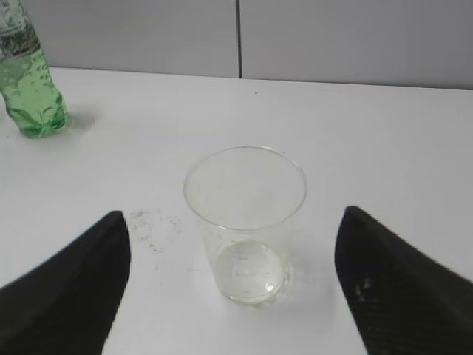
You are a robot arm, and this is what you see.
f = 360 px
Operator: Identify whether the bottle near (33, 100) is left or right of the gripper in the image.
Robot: That's left.
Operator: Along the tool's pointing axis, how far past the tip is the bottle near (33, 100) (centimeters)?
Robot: The bottle near (33, 100): 28.5 centimeters.
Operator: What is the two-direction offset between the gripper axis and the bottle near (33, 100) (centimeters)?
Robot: The gripper should go 20.6 centimeters left and 2.5 centimeters down.
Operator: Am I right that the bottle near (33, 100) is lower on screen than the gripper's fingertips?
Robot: No.
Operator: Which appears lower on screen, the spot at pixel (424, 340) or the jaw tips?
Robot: In the image, the spot at pixel (424, 340) appears lower than the jaw tips.
